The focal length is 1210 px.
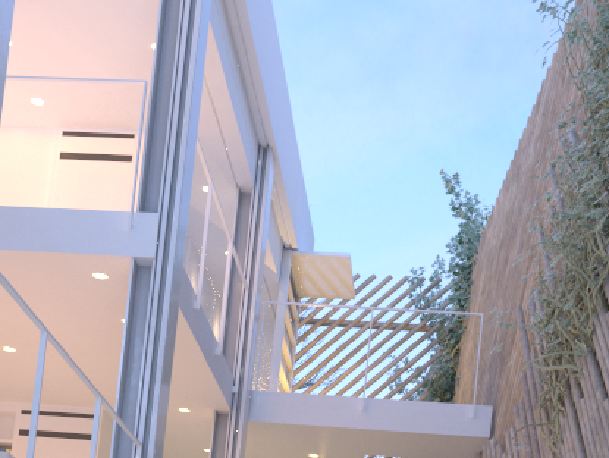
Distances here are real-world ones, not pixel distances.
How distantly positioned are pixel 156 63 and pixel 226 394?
1812mm

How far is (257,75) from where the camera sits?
625 centimetres

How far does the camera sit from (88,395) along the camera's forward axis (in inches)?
247

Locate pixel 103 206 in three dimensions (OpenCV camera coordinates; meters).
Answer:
(-0.96, -0.09, 6.20)

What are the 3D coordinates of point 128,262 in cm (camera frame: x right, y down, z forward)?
(-64, 12, 465)

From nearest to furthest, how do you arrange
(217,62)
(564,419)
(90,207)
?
(564,419) < (217,62) < (90,207)

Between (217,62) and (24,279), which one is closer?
(24,279)

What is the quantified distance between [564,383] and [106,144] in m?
2.81

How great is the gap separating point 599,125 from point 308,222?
4106mm

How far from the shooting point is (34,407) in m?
3.20

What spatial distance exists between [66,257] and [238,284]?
2031 mm

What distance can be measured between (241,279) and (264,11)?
4.05 ft

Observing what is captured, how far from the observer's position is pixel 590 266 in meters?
4.18

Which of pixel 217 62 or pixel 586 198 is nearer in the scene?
pixel 586 198

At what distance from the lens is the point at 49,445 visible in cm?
641

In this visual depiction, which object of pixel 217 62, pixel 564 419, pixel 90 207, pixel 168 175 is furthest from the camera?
pixel 90 207

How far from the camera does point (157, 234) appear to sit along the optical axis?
4.63 metres

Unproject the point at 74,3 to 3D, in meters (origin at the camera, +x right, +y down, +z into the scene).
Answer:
(-0.93, -0.83, 5.47)

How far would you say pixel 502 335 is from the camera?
6.49 m

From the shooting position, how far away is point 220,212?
5734 mm

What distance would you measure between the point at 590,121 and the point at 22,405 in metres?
3.35

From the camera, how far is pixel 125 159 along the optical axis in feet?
20.6

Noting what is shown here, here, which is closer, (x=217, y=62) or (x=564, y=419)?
(x=564, y=419)
